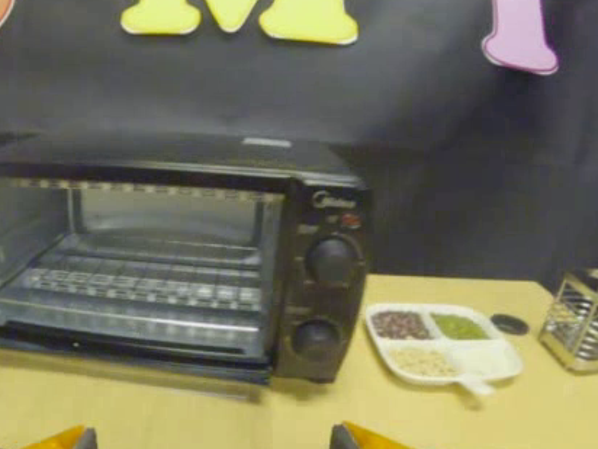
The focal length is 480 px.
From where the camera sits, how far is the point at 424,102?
0.68 m

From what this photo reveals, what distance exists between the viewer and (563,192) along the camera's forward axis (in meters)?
0.78

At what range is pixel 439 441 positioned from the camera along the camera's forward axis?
1.096ft

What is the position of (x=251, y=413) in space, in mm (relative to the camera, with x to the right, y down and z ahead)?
(-33, 167, 340)

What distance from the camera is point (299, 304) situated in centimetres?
34.5

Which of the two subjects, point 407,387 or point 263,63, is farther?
point 263,63

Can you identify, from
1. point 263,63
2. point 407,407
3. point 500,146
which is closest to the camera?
point 407,407

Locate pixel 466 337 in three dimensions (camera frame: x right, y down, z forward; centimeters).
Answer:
(18.2, 13.1, 47.0)

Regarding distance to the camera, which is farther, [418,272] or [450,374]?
[418,272]

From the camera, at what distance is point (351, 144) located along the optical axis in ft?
2.24

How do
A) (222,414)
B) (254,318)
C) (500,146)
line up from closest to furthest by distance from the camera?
(222,414) < (254,318) < (500,146)

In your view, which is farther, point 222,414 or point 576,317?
point 576,317

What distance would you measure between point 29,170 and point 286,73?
43.2cm

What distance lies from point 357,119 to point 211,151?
0.35m

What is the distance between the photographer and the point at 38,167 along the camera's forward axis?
0.31 metres

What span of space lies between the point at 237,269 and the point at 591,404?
1.396 ft

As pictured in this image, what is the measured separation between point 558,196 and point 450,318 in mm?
445

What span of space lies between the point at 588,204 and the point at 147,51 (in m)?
0.82

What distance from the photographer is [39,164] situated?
0.31 m

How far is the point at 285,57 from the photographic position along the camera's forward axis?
0.64 metres

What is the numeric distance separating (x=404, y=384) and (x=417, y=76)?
19.74 inches

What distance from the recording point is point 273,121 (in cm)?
65.8

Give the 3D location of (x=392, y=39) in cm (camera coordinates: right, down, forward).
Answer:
(14.9, -31.5, 65.4)
